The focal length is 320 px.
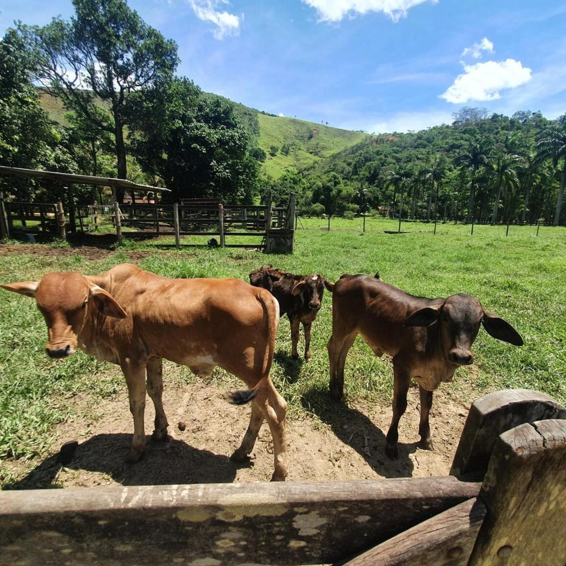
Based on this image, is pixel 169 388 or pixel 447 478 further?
pixel 169 388

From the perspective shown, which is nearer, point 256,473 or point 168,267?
point 256,473

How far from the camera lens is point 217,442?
143 inches

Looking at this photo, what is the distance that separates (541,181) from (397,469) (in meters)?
70.0

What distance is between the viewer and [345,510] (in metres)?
1.19

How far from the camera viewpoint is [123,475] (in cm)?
312

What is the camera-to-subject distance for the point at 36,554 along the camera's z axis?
1153 millimetres

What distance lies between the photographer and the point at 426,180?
66487mm

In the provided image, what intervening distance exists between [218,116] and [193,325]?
33208 millimetres

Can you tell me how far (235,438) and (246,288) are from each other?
1864 mm

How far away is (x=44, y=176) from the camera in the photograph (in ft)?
50.1

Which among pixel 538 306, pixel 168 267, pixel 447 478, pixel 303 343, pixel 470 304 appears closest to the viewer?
pixel 447 478

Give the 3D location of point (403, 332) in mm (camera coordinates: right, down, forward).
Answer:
(1344, 546, 3537)

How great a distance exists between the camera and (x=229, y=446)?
356cm

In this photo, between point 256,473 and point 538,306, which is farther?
point 538,306

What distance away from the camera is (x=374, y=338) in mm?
3900

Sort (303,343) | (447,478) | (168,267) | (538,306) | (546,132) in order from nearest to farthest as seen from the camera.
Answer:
1. (447,478)
2. (303,343)
3. (538,306)
4. (168,267)
5. (546,132)

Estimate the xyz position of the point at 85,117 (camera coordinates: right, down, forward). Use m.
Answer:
(-16.14, -13.50, 25.66)

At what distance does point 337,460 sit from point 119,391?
9.93 feet

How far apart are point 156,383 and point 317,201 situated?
6514cm

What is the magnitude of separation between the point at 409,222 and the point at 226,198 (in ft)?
118

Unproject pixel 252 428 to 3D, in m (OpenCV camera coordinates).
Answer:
(-0.32, 1.52, 3.31)

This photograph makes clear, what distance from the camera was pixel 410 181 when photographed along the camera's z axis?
68914 mm
